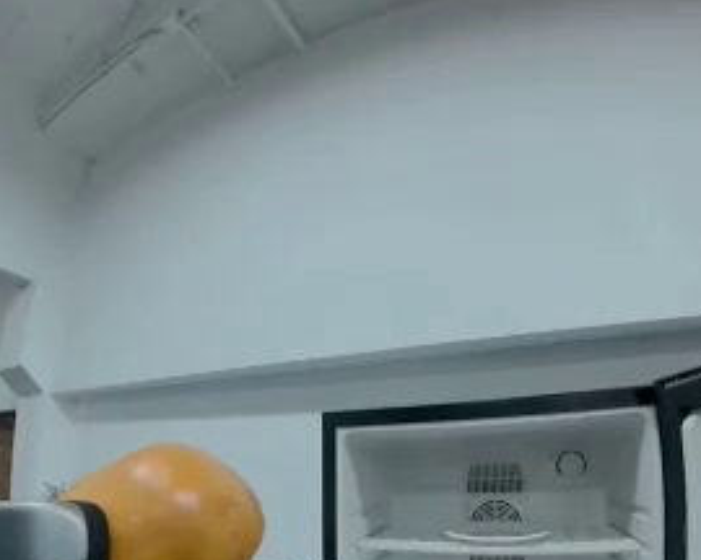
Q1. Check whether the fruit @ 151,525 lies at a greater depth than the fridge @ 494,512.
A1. No

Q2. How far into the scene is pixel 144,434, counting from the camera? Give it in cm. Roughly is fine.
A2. 158

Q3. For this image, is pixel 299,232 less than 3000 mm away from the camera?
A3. Yes

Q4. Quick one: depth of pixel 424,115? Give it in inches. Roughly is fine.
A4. 58

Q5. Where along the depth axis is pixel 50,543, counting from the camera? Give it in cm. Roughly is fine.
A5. 7

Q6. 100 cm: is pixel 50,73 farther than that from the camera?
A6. Yes

